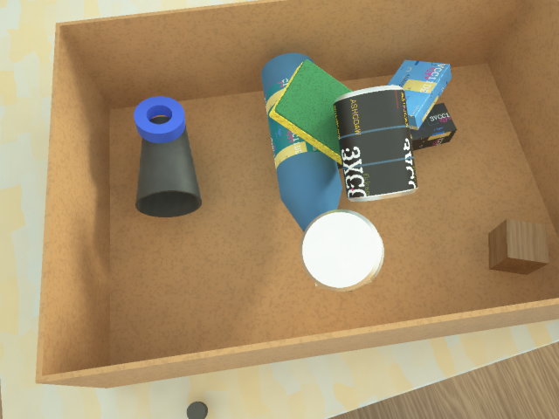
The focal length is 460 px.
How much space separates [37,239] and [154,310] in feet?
0.629

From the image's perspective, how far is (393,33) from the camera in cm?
62.7

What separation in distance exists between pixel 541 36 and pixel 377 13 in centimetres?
21.1

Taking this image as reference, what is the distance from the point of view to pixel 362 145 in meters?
0.452

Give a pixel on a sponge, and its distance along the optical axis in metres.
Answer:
[311, 107], 0.504 metres

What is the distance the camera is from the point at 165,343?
55.7cm

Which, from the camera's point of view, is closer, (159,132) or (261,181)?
(159,132)

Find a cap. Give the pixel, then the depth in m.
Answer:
(196, 410), 0.511 m

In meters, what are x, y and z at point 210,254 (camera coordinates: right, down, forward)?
(-0.090, 0.059, 0.600)

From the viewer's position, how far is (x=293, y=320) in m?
0.566

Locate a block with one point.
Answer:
(518, 247)

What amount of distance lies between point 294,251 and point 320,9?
30.8 cm

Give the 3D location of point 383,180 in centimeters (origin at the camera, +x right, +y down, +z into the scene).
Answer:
(10.2, -2.9, 44.9)

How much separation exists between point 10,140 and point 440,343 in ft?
2.163

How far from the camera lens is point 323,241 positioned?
47.2 cm

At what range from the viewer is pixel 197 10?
543 mm

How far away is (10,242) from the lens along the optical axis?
61.1cm

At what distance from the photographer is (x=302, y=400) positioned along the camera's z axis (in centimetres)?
53.4

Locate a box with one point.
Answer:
(421, 87)

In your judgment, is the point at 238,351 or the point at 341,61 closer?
the point at 238,351

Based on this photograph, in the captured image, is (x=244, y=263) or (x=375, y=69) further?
(x=375, y=69)
